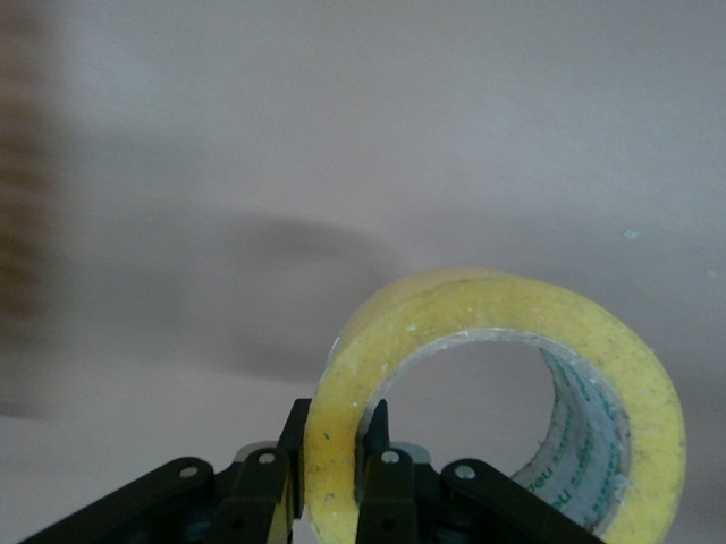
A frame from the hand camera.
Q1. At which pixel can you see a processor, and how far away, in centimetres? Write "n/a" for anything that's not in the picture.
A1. n/a

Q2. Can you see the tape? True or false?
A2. true

